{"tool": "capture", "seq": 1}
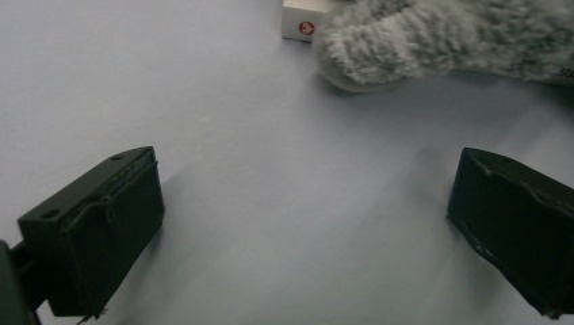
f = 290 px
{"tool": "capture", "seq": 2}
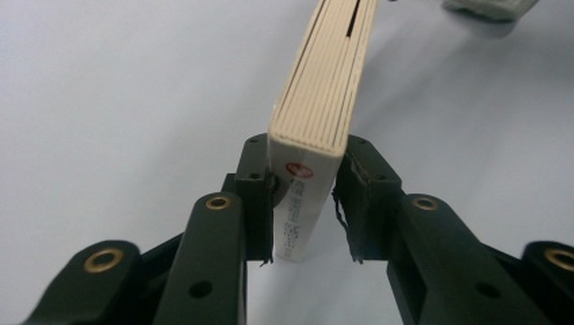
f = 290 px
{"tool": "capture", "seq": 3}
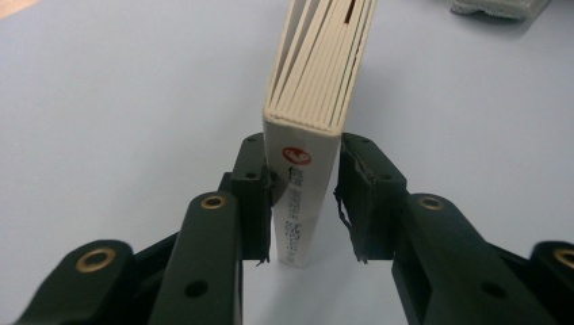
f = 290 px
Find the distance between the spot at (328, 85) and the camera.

Roughly 7.4 cm.

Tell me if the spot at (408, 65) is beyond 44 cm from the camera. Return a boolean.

false

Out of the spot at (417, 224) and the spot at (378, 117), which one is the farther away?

The spot at (378, 117), it's more distant.

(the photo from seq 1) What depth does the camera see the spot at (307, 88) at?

That's 11.8 cm.

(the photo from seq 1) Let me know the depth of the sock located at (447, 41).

I'd estimate 8.5 cm.

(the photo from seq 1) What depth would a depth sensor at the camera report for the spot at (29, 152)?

About 10.4 cm.

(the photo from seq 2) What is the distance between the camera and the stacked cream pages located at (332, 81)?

About 8.7 cm.

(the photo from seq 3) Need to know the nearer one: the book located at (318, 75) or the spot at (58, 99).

Closer: the book located at (318, 75)

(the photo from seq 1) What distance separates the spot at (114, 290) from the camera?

Roughly 6.5 cm from the viewpoint.

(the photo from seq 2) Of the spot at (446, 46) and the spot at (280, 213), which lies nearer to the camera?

The spot at (280, 213) is closer.

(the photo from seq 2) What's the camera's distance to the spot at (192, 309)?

Estimated at 4.9 cm.

